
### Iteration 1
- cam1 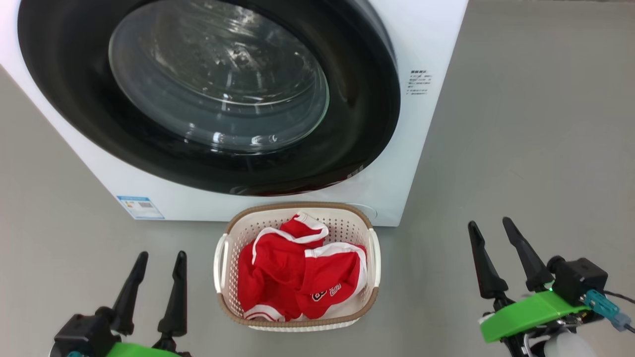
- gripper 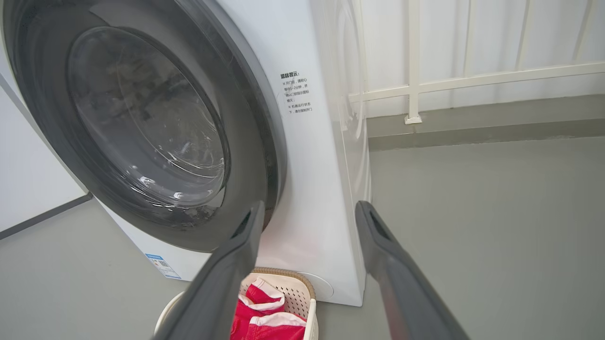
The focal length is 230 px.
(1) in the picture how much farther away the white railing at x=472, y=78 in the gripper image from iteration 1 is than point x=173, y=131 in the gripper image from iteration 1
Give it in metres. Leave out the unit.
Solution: 0.521
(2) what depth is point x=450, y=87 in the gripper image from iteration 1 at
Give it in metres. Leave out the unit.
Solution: 1.020

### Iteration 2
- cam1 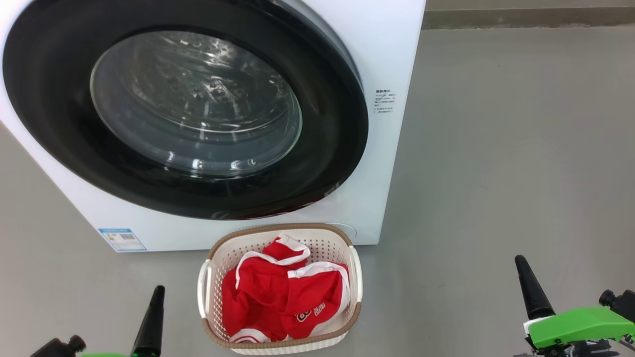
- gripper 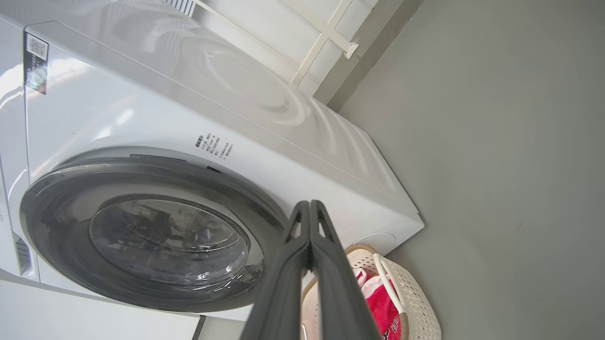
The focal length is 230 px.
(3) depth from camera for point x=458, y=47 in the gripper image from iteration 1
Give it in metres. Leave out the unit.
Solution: 0.964
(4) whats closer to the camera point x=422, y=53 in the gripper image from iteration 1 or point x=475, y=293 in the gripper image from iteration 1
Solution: point x=475, y=293 in the gripper image from iteration 1
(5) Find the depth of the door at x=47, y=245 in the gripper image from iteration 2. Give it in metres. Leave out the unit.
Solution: 0.392
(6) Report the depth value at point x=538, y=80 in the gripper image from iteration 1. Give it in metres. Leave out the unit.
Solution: 0.979
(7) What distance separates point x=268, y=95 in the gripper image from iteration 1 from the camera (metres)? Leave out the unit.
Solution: 0.283
